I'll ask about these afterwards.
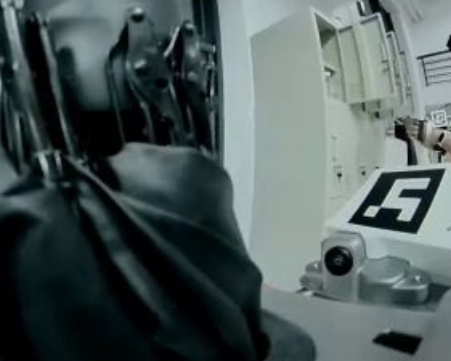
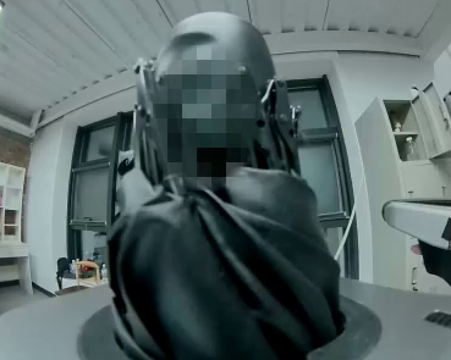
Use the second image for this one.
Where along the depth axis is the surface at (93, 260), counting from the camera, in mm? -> About 2241 mm from the camera.
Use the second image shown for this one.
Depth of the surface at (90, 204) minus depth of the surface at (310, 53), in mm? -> Around 717 mm, I think.
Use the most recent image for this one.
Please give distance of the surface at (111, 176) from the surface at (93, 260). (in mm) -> Looks like 1299 mm.
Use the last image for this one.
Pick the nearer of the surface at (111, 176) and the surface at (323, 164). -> That would be the surface at (323, 164).
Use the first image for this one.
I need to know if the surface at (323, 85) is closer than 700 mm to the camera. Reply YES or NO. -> NO
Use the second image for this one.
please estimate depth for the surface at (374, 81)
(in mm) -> Close to 1325 mm.
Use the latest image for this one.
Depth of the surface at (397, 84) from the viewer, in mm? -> I'd estimate 1258 mm.
